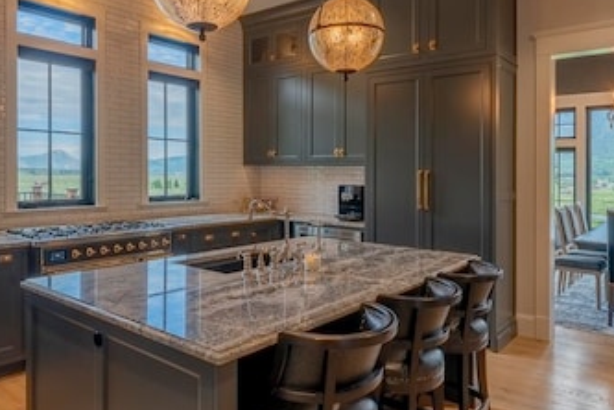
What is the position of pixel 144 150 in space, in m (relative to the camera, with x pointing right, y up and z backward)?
(-1.56, 0.52, -4.84)

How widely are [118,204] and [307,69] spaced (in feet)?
7.89

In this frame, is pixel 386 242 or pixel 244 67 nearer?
pixel 386 242

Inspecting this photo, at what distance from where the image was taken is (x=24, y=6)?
13.1ft

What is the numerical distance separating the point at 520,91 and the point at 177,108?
319 cm

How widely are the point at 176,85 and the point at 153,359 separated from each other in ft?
13.8

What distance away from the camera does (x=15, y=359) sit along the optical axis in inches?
133

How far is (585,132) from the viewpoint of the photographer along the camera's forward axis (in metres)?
8.35

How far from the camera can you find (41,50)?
407cm

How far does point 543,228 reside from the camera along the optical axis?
15.1 ft

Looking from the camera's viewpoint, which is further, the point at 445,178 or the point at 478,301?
the point at 445,178

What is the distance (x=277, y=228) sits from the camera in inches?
226

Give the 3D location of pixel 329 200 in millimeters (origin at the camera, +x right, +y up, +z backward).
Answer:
(209, 50, -5881)

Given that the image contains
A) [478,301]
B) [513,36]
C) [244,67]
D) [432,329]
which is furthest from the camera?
[244,67]

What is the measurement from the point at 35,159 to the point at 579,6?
178 inches

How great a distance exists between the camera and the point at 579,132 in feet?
27.5

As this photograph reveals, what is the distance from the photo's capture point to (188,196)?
18.1 feet

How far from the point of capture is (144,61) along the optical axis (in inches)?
190

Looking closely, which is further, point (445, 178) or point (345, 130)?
point (345, 130)

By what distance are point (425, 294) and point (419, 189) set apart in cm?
208

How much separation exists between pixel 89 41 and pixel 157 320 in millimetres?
3624

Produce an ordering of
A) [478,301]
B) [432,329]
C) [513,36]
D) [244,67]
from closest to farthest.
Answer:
[432,329] < [478,301] < [513,36] < [244,67]

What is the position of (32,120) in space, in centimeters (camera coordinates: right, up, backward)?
(-227, 69, -407)
